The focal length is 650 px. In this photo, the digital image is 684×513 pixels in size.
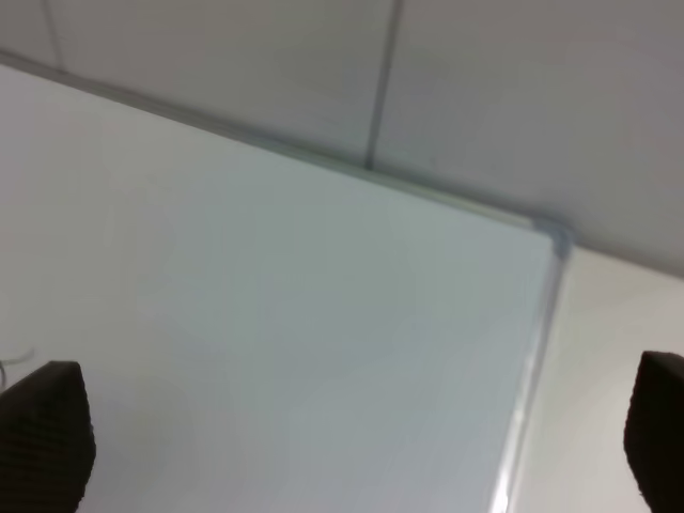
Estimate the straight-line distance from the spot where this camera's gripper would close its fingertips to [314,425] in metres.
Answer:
0.45

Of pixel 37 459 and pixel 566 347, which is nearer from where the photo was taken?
pixel 37 459

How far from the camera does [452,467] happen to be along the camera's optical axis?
21.34 inches

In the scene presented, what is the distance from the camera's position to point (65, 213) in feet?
2.25

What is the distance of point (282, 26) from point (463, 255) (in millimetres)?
303

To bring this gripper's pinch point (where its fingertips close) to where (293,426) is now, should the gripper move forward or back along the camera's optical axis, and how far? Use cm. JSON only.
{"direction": "forward", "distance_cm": 43.1}

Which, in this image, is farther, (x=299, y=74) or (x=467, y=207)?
(x=467, y=207)

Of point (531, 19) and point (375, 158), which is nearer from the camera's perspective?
point (531, 19)

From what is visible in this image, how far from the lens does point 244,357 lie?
592mm

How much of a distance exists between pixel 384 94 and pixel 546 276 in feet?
0.87

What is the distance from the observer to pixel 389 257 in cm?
69.8

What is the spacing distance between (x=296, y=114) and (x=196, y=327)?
24.4 cm

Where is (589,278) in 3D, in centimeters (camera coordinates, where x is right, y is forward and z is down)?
(26.5, 71.0, 2.3)

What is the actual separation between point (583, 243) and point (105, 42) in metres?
0.55

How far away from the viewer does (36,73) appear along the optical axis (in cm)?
79.7

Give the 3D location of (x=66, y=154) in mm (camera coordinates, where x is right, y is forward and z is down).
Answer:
(-317, 751, -118)

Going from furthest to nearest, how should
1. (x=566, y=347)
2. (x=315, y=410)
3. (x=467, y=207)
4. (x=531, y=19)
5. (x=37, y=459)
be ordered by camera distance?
(x=467, y=207) > (x=566, y=347) > (x=315, y=410) > (x=531, y=19) > (x=37, y=459)

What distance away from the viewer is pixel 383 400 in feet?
1.90

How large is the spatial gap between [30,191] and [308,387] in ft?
1.24

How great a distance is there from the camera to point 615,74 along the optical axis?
50.4 cm

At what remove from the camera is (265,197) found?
0.74m

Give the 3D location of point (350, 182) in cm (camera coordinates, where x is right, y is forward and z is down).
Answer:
(0.7, 76.7, -8.9)

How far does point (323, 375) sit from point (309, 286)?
10.5cm

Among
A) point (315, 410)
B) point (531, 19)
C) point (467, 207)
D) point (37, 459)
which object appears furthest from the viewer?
point (467, 207)

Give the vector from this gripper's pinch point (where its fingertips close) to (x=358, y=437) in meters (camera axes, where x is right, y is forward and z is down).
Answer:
(0.010, 0.431, 0.122)

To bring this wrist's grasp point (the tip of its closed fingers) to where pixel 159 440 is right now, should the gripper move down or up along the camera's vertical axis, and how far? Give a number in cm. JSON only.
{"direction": "down", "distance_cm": 11.8}

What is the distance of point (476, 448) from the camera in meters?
0.56
